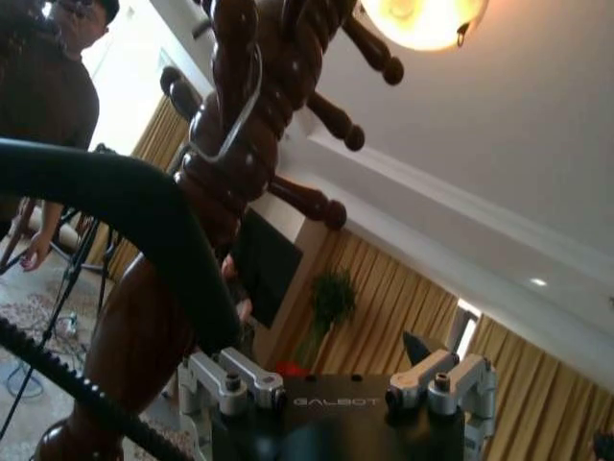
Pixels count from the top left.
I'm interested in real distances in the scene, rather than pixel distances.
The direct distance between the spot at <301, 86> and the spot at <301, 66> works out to 1.5 centimeters.
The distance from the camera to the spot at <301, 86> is 33.3 centimeters.
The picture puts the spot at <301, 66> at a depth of 32.6 centimeters.
